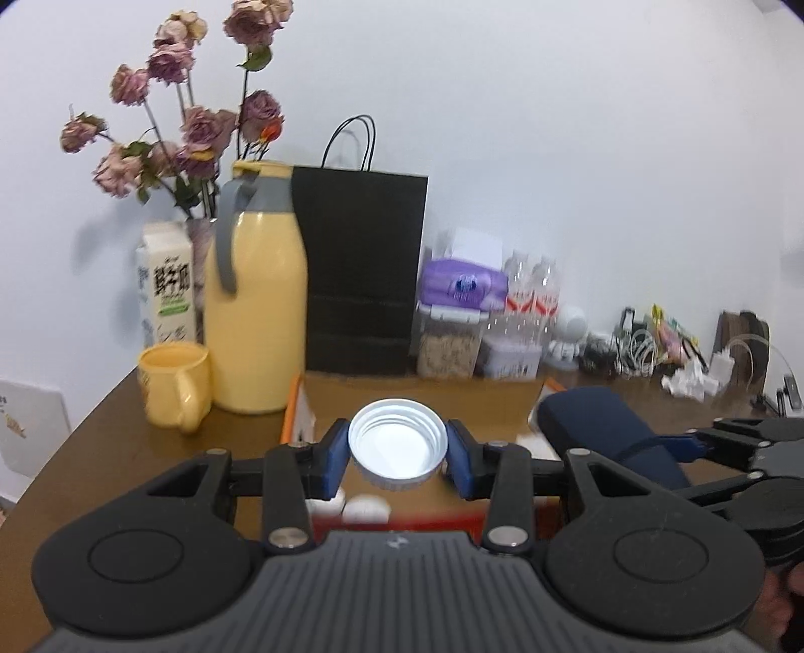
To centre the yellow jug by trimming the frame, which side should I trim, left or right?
right

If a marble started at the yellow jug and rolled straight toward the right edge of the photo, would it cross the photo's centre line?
yes

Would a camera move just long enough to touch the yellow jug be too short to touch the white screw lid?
no

